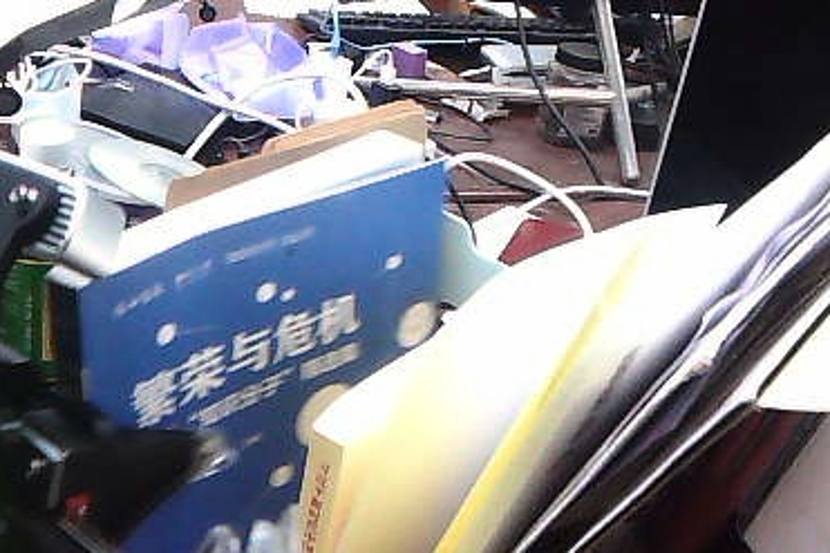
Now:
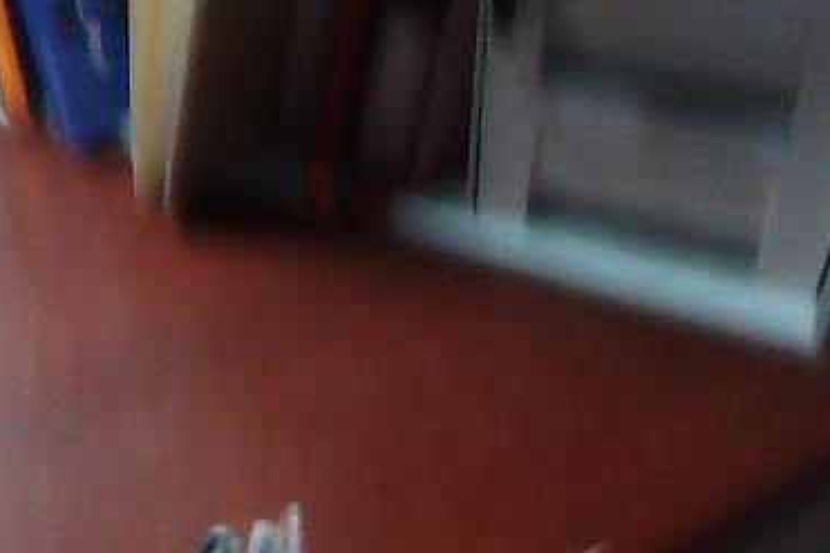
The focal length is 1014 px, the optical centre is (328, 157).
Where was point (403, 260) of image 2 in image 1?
out of view
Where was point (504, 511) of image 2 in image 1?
out of view
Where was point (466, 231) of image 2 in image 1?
out of view
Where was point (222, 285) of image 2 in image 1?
out of view
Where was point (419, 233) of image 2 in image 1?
out of view
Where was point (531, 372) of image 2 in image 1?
out of view
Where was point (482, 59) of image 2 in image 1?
out of view
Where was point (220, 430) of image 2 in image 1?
out of view
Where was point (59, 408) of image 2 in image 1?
out of view
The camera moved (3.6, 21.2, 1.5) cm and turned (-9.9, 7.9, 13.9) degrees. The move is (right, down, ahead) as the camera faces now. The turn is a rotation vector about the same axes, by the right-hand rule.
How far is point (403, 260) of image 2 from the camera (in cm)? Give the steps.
Match in image 1: out of view, so can't triangulate
Estimated depth ≈ 36.7 cm
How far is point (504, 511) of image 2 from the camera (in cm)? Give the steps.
Match in image 1: out of view, so can't triangulate
Estimated depth ≈ 27.4 cm
